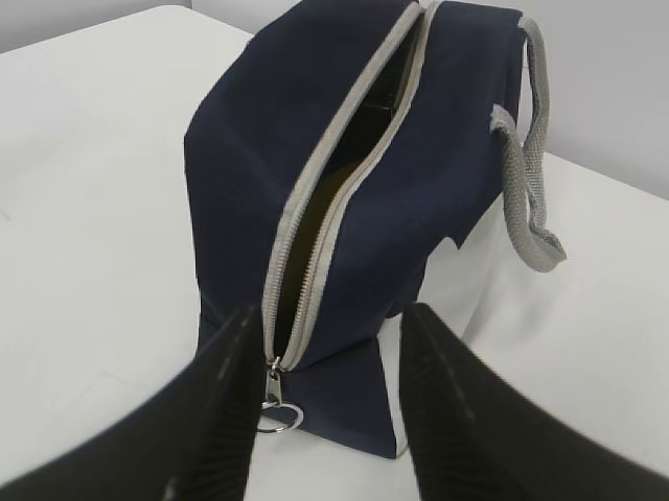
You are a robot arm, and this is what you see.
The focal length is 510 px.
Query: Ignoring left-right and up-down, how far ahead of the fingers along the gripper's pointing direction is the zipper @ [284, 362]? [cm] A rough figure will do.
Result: About 9 centimetres, forward only.
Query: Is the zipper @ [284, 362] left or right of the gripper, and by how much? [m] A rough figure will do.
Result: About 0.02 metres to the left, I think.
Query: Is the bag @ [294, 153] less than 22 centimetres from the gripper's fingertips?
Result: Yes.
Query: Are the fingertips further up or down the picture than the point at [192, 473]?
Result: In the picture, the fingertips appear further up.
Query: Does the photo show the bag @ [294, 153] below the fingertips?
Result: No.
